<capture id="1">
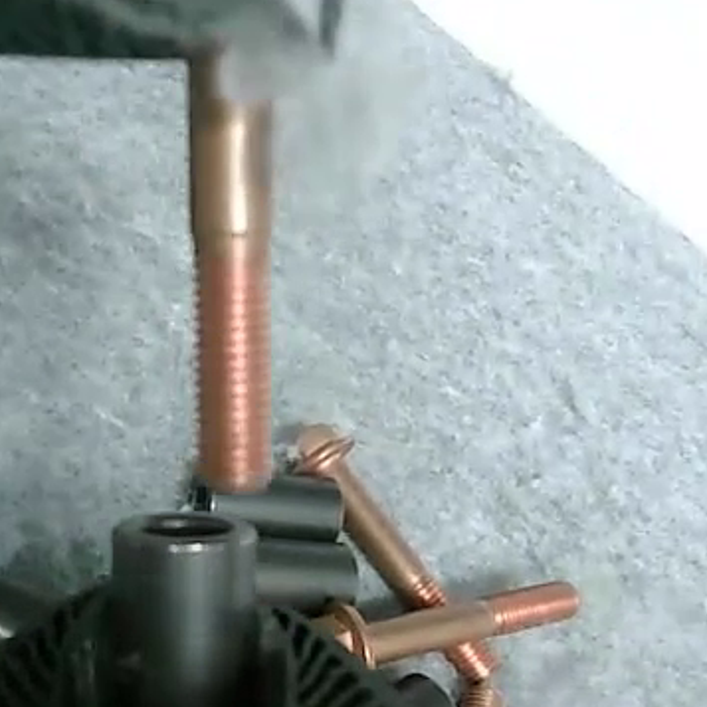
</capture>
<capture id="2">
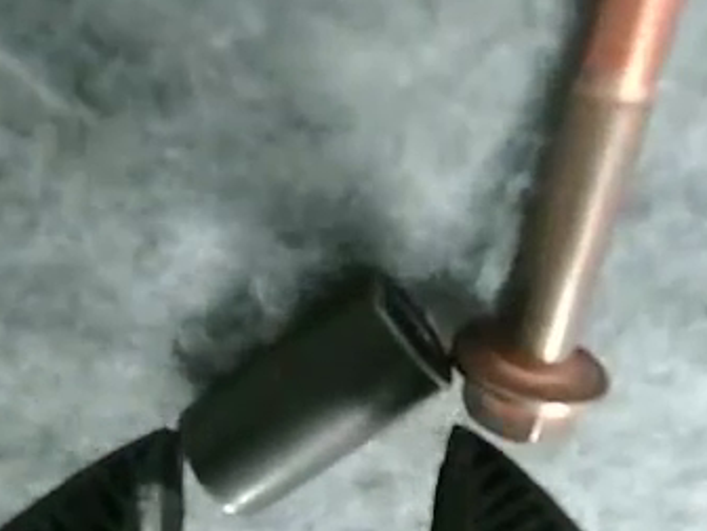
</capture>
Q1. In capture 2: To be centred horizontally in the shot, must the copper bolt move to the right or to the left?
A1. left

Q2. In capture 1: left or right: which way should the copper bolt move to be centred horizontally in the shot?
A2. right

